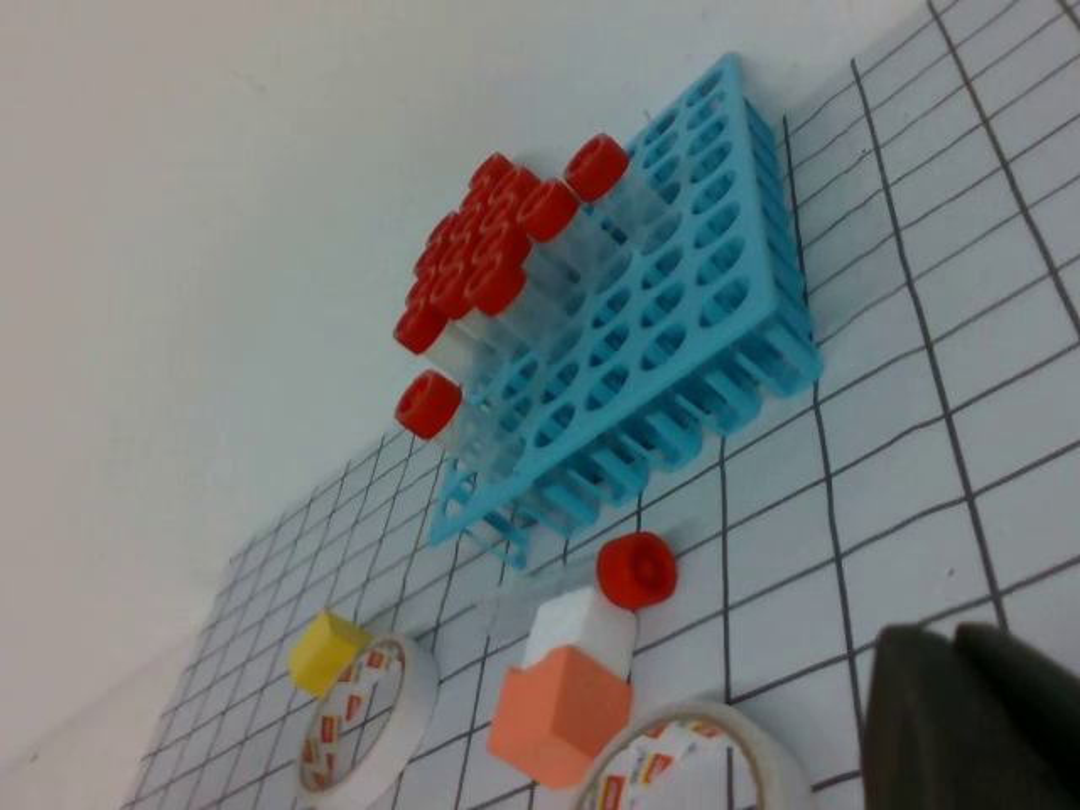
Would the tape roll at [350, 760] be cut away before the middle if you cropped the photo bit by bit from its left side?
yes
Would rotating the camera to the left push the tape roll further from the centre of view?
no
